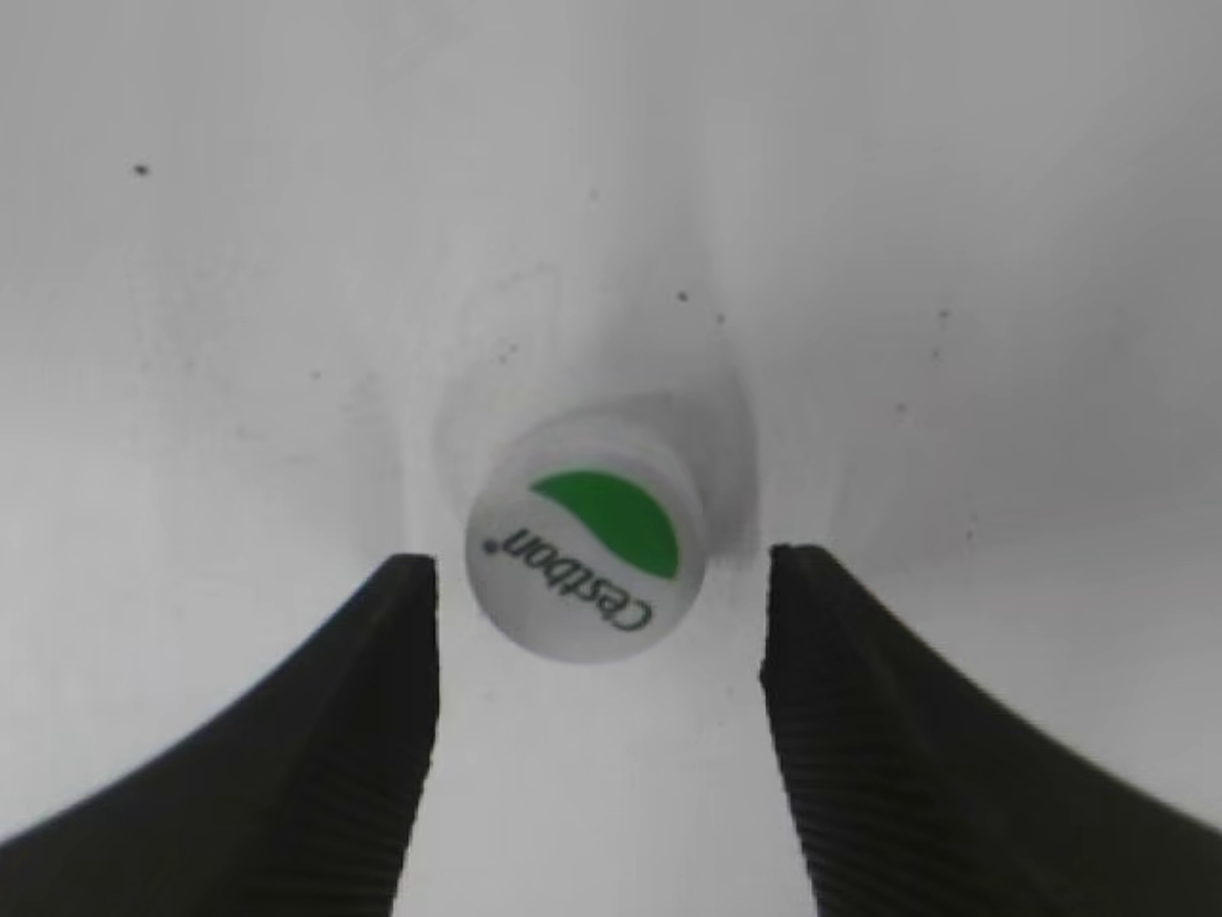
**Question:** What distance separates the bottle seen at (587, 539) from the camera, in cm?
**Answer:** Seen from the camera, the bottle seen at (587, 539) lies at a depth of 11.3 cm.

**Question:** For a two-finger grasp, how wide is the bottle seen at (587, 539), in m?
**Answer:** To grasp the bottle seen at (587, 539), the gripper must open about 0.029 m.

